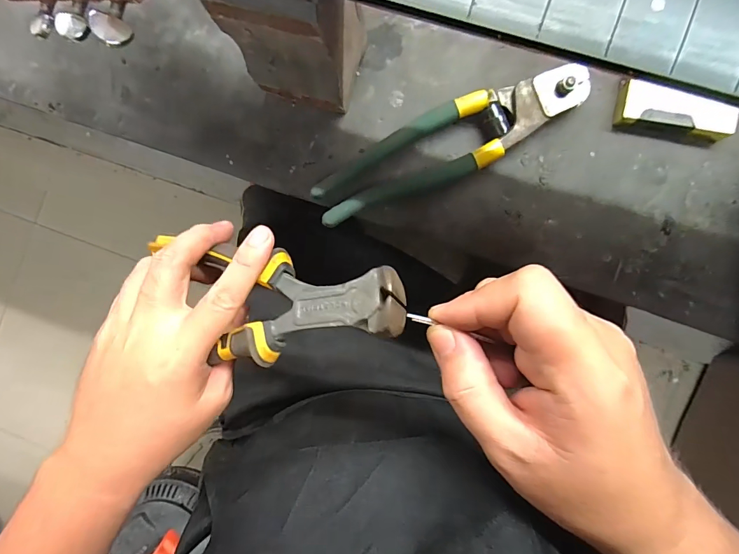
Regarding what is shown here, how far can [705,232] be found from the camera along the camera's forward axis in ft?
0.86

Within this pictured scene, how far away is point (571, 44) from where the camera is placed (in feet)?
0.52

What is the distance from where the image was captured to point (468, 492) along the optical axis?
0.21 meters

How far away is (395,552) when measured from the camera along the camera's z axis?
20.3cm

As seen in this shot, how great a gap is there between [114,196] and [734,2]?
129.6 cm

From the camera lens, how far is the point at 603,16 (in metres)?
0.15

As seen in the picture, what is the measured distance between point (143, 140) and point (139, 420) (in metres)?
0.21

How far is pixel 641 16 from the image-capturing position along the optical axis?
0.15 metres

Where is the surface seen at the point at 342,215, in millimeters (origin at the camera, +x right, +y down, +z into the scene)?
(-20, -43, 266)

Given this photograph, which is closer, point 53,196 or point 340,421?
point 340,421

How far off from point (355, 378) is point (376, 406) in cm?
4.7

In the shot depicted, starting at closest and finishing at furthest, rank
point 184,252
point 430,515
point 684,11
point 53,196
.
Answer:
point 684,11, point 430,515, point 184,252, point 53,196

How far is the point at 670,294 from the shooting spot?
0.27m

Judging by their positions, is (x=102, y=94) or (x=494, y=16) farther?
(x=102, y=94)

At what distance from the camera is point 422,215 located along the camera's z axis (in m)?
0.28

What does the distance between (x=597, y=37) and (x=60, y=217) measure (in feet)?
4.49

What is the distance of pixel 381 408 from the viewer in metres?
0.33

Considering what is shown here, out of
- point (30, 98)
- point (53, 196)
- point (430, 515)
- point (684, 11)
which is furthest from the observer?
point (53, 196)

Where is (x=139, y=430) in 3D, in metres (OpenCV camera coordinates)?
(-0.137, 0.092, 0.218)

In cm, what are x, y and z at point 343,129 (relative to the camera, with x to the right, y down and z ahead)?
(-1.9, -10.7, 27.7)

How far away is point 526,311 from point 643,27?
119mm

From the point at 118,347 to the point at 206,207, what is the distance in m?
0.95
